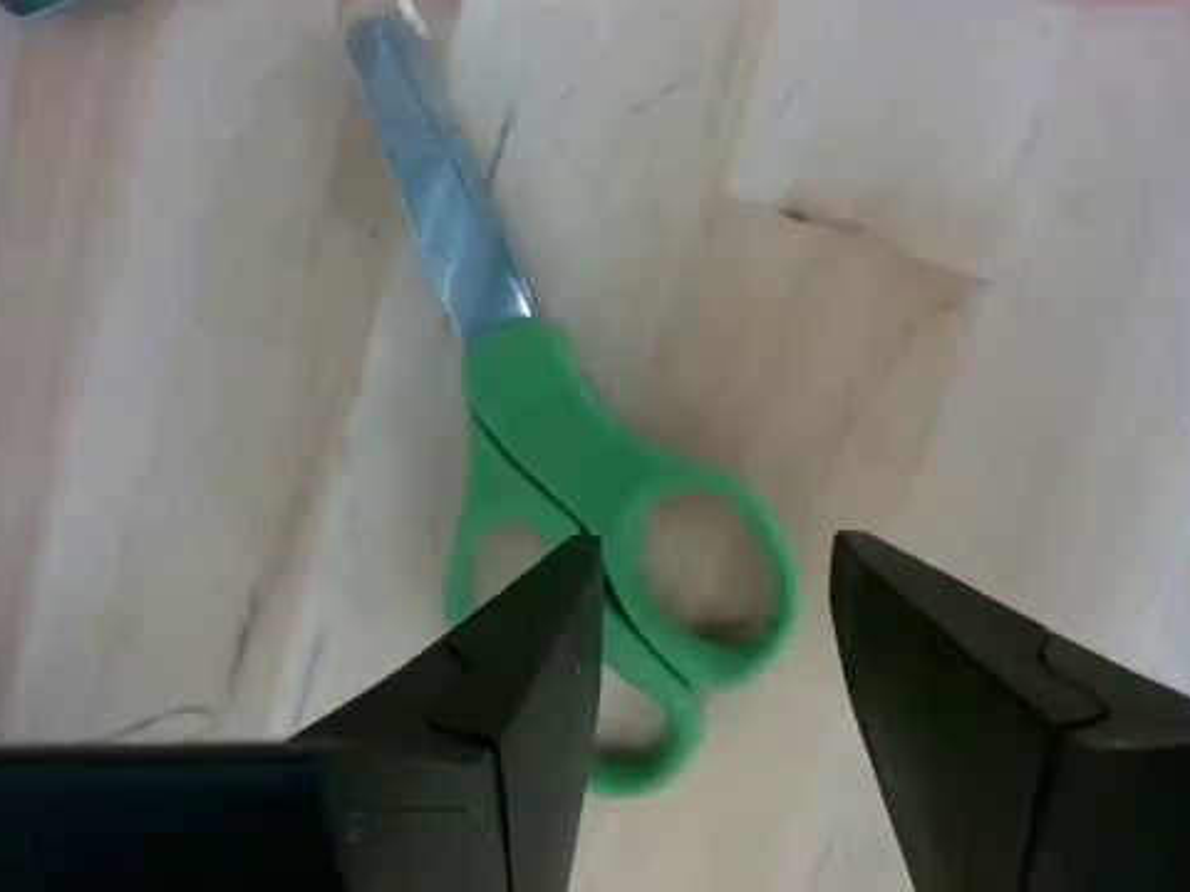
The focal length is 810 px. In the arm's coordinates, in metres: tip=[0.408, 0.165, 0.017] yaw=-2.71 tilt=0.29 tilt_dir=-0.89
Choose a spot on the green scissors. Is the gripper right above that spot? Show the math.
Green scissors: at (568, 474)
Spot straight below the gripper: (730, 543)
Offset right in the picture ≈ -0.025 m
Offset up in the picture ≈ 0.013 m
Picture right, in the arm's axes = (cos(yaw), sin(yaw)) = (cos(-2.71), sin(-2.71)) = (-0.908, -0.418)
Picture up, in the arm's axes = (-sin(yaw), cos(yaw)) = (0.418, -0.908)
Move = offset right × picture right + offset up × picture up = -0.025 × (-0.908, -0.418) + 0.013 × (0.418, -0.908) = (0.028, -0.001) m
Goal = tip + move = (0.408, 0.165) + (0.028, -0.001) = (0.436, 0.164) m
Length of the move = √(0.028² + (-0.001)²) = 0.028 m
Lined up (within 0.02 m)? 0.028 ≥ 0.02, so no
